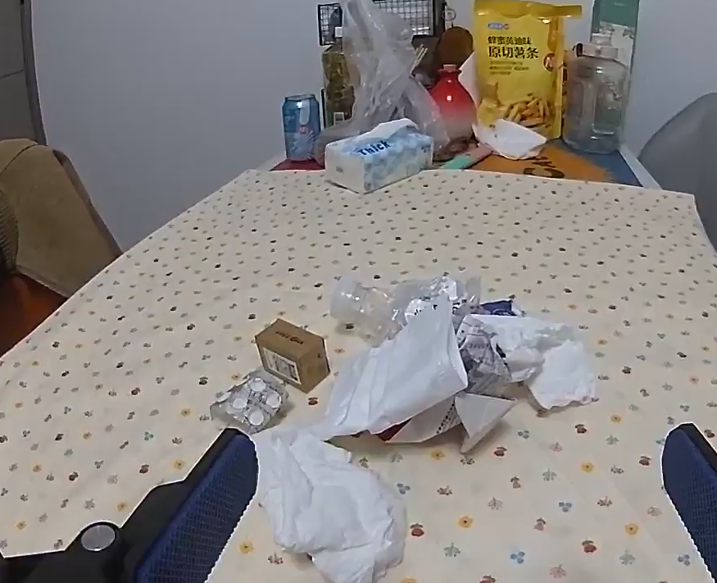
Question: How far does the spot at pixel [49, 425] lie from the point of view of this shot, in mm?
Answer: 328 millimetres

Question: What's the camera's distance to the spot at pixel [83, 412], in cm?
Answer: 34 centimetres

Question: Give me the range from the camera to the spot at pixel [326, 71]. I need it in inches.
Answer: 37 inches

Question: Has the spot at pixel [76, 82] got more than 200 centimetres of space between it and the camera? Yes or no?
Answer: no

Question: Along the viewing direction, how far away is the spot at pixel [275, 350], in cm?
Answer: 35 centimetres

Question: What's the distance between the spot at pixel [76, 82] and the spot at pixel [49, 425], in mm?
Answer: 1571 millimetres

